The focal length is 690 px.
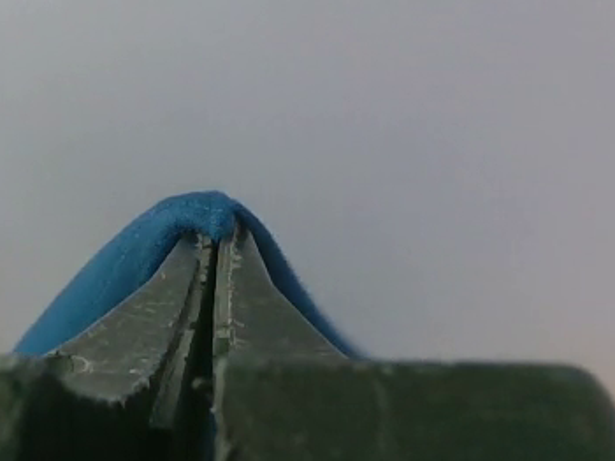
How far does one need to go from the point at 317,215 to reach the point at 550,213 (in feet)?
0.66

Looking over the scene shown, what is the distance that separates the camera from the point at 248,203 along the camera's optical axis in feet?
2.15

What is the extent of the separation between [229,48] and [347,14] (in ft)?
0.34

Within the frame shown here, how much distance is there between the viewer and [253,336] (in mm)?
87

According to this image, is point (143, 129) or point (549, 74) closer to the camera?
point (549, 74)

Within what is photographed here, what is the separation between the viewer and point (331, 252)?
0.67 meters

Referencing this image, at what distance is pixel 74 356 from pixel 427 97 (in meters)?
0.50

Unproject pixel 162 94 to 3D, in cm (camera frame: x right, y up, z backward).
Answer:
(-12.9, 12.1, -59.9)

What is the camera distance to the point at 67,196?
0.71 meters

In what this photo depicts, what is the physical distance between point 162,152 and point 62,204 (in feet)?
0.50

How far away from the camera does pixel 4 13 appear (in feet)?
1.91

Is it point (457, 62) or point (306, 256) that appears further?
point (306, 256)

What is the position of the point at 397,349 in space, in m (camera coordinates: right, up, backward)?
(0.091, -0.119, -0.736)

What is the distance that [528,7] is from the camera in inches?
19.10

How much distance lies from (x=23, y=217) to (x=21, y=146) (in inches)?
3.94

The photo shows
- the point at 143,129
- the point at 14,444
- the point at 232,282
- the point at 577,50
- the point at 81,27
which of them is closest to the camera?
the point at 14,444

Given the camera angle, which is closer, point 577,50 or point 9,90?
point 577,50

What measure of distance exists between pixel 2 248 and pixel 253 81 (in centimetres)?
40.9

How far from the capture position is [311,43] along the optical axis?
1.761ft

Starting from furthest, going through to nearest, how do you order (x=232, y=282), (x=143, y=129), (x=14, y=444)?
1. (x=143, y=129)
2. (x=232, y=282)
3. (x=14, y=444)

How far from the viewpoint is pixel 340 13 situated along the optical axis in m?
0.52

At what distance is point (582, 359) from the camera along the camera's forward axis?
68.6 cm

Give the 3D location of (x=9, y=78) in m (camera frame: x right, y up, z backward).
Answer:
(-0.284, 0.144, -0.626)
